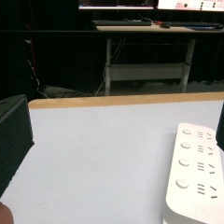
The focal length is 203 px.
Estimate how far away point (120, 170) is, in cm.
31.8
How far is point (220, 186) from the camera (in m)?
0.257
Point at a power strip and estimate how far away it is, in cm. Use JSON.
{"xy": [195, 174], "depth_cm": 27.4}
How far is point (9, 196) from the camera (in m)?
0.269
